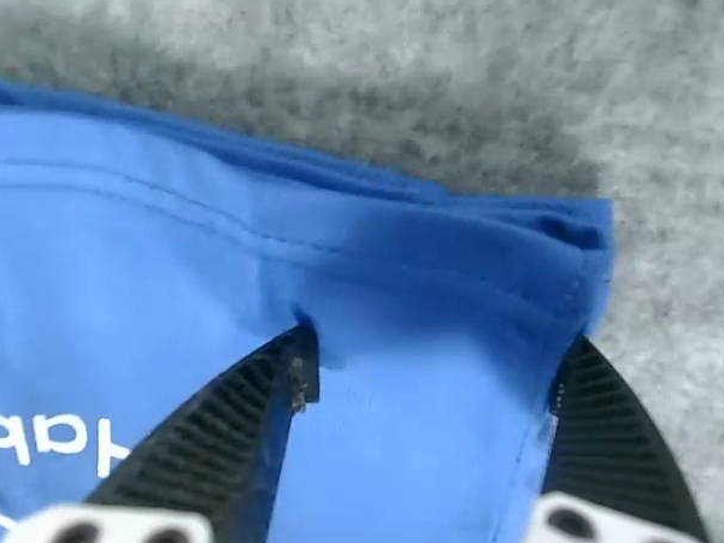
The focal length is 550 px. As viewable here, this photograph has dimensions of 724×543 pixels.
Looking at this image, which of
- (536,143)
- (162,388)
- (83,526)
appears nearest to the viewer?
(83,526)

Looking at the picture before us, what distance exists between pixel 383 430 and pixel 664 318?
0.069 m

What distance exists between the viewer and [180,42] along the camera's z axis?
0.121 meters

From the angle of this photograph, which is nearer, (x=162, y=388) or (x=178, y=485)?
(x=178, y=485)

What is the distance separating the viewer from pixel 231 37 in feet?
0.385

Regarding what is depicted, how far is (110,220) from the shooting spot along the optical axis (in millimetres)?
126

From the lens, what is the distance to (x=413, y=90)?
111 millimetres

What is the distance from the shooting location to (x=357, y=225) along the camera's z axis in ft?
0.393

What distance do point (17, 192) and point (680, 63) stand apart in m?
0.138

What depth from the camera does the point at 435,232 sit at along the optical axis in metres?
0.118

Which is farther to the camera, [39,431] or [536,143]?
[39,431]

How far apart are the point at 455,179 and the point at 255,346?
0.062 m

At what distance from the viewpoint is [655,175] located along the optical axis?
0.107m

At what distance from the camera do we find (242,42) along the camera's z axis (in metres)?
0.117

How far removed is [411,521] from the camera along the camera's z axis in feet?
0.484

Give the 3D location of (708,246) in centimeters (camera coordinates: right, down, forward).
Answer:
(6.9, -0.5, 11.0)

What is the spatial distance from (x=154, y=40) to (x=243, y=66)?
0.072ft

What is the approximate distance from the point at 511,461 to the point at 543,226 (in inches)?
2.29

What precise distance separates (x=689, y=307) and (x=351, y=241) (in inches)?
2.90

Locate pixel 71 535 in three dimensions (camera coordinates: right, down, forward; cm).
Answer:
(-3.9, 3.5, 7.3)

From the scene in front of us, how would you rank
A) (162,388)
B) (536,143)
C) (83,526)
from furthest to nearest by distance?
(162,388)
(536,143)
(83,526)

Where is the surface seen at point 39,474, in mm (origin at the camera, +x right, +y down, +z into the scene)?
(-89, 56, 151)

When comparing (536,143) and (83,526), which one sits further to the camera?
(536,143)
